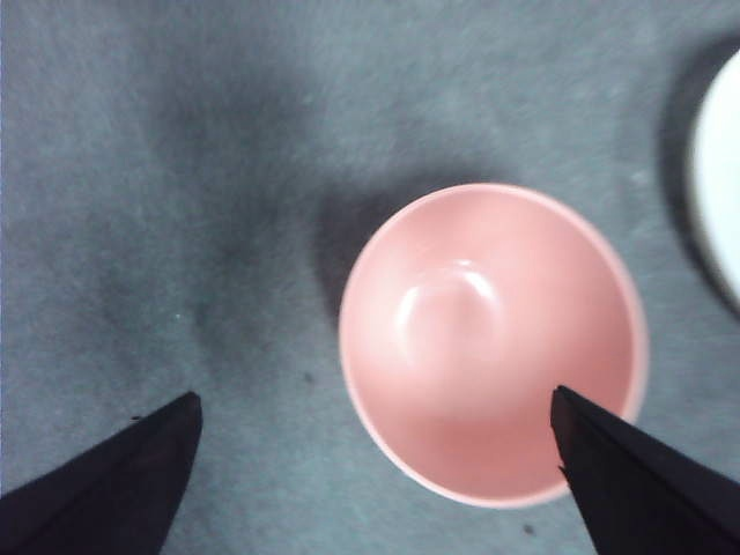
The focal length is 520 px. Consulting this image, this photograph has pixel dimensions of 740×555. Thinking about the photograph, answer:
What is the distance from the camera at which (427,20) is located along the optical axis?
27.9 cm

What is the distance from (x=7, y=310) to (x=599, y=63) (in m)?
0.318

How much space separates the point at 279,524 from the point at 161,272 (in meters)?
0.123

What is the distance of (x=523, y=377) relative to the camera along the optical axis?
0.246 m

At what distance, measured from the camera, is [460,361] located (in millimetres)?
251

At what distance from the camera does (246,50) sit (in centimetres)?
25.8

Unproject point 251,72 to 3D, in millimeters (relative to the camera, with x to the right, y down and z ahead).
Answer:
(-62, -101, 257)

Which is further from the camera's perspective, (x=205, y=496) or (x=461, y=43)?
(x=461, y=43)

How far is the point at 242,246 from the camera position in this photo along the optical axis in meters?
0.244

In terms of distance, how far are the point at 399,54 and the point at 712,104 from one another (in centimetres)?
16.5

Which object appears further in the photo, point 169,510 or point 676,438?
point 676,438

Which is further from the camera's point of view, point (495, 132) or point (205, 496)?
point (495, 132)

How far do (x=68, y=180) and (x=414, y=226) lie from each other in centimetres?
15.6

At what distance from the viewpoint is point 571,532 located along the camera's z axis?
9.95 inches

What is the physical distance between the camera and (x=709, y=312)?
0.282m

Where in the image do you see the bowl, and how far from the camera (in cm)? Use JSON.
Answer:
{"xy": [491, 340], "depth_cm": 25.3}

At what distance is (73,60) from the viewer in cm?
24.3

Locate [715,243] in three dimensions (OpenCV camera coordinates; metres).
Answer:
(0.168, -0.017, 0.263)
